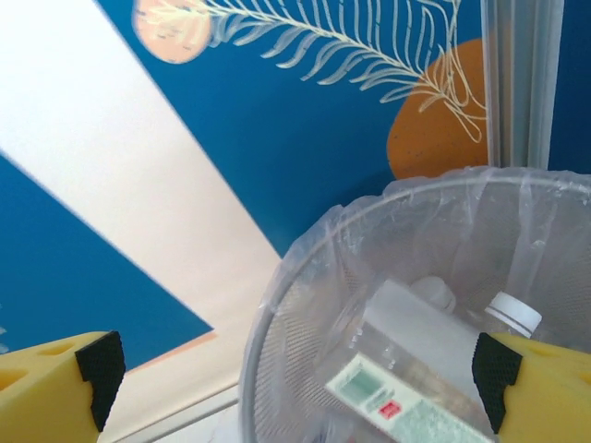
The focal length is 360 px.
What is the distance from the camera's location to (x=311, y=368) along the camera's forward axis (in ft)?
0.852

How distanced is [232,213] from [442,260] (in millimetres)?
194

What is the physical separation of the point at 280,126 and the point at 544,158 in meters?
0.266

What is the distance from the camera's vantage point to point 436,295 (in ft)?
0.997

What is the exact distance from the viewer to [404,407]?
0.547 feet

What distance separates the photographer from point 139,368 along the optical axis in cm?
46.7

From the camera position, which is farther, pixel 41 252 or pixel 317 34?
pixel 41 252

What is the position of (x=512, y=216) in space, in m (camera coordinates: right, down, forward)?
(0.152, -0.004, 0.251)

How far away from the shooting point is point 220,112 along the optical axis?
285 mm

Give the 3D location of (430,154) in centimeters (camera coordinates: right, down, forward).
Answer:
(13.9, -6.8, 36.8)

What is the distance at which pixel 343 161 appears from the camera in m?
0.345

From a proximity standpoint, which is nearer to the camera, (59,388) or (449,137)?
(59,388)

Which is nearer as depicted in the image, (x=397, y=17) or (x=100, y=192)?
(x=397, y=17)

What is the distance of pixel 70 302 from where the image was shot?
1.208 feet

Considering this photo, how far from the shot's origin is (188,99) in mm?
273

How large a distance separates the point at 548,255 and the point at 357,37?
8.34 inches

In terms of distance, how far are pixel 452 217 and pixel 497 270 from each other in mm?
67

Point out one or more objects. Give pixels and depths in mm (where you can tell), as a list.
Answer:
- green-white label (388, 399): 168 mm
- plastic bottles (421, 346)
- white cap (513, 314): 251 mm
- bin (277, 314): 249 mm
